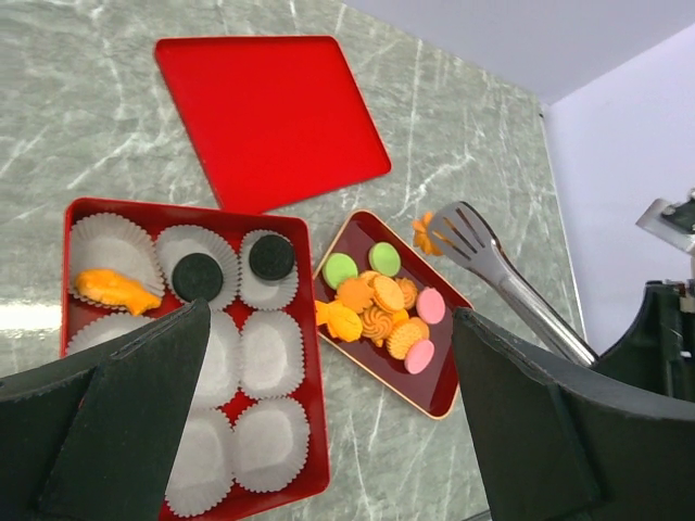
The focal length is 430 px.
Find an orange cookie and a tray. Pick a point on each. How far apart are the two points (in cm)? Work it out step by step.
Orange cookie: at (389, 299), depth ≈ 47.8 cm
Tray: at (430, 390), depth ≈ 52.7 cm
Difference in the image plane ≈ 13.1 cm
Depth difference = 52.7 − 47.8 = 4.9 cm
Total distance = √(difference in the image plane² + depth difference²) = √(13.1² + 4.9²) = 14.0 cm
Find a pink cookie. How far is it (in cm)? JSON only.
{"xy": [430, 306], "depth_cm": 53.1}
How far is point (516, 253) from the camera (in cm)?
70.1
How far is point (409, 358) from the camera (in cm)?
49.5
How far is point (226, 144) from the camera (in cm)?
45.2
